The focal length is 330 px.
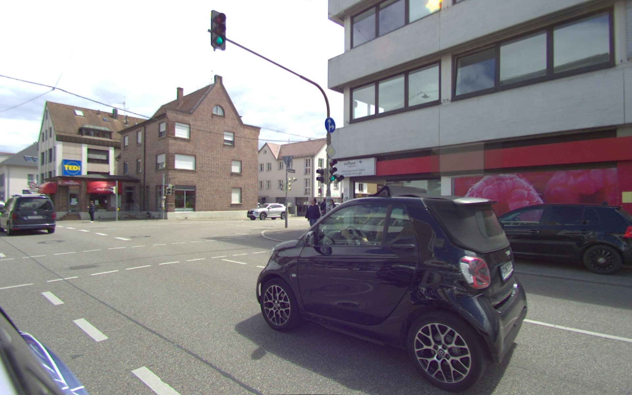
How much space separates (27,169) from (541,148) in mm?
72879

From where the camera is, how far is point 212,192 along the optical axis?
33755 mm

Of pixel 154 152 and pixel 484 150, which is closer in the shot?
pixel 484 150

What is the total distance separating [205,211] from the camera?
3318 cm

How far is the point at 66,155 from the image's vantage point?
4301cm

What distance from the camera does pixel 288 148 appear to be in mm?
49821

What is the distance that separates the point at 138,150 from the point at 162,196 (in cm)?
728

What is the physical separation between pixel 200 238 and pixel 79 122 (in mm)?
44423

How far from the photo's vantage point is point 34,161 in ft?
190

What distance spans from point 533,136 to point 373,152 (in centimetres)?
609

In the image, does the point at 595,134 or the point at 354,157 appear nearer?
the point at 595,134

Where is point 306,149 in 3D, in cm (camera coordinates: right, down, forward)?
(-69, -645, 4614)

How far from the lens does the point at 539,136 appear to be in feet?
35.5

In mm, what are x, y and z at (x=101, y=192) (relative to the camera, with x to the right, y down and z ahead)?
(-20163, -381, 31565)

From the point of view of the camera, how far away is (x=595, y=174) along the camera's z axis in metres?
9.84

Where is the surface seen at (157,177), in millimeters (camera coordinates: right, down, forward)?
(-14884, -1747, 31843)

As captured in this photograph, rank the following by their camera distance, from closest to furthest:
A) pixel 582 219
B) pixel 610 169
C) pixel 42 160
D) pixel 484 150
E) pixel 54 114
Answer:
pixel 582 219 < pixel 610 169 < pixel 484 150 < pixel 54 114 < pixel 42 160

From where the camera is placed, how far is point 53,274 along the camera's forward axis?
7084mm

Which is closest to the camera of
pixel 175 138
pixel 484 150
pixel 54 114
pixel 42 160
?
pixel 484 150

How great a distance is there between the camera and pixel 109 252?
10.2 meters

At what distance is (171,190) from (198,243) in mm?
18705

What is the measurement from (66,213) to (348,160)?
97.3 ft

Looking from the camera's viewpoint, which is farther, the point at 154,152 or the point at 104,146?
the point at 104,146
